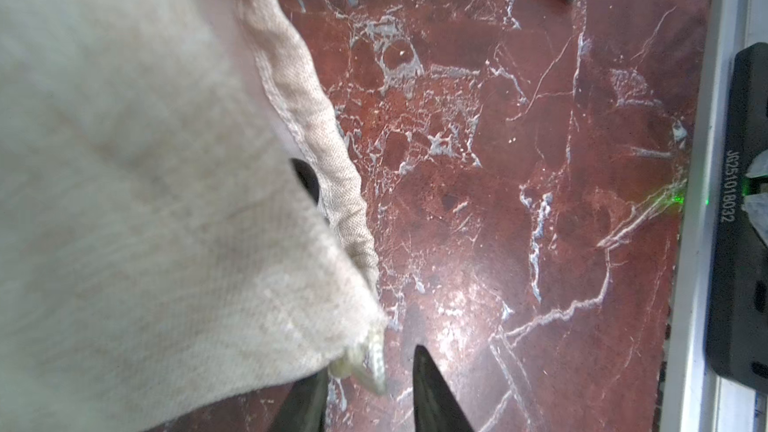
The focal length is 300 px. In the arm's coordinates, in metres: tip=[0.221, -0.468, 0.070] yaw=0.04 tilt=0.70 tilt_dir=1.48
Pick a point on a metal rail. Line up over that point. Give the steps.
Metal rail: pixel (695, 248)
Spot straight below the gripper: (357, 324)
Gap right in the image ≈ 0.200 m
Gap up in the image ≈ 0.035 m
Image right, in the arm's axes = (cos(yaw), sin(yaw)) = (cos(0.04), sin(0.04)) = (0.999, 0.040)
Image up, in the arm's axes = (-sin(yaw), cos(yaw)) = (-0.040, 0.999)
Move = gap right * image right + gap up * image up = 0.200 * (0.999, 0.040) + 0.035 * (-0.040, 0.999) = (0.198, 0.043) m
Target = tip + move = (0.221, -0.468) + (0.198, 0.043) = (0.419, -0.425) m
Distance to move = sqrt(0.198^2 + 0.043^2) = 0.203 m
Lined up before the move (within 0.02 m)? 0.203 >= 0.02, so no
